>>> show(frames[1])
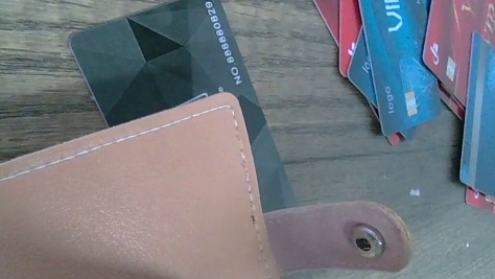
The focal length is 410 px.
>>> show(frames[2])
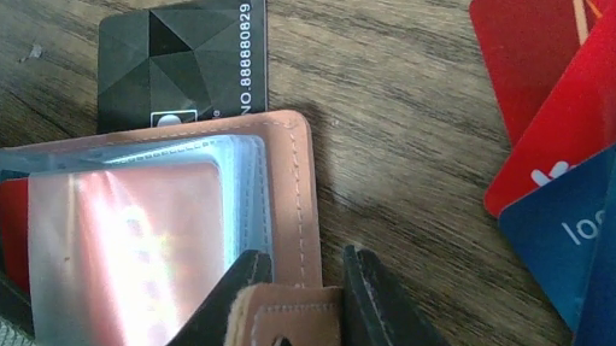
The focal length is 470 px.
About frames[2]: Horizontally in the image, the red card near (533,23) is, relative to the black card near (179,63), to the right.
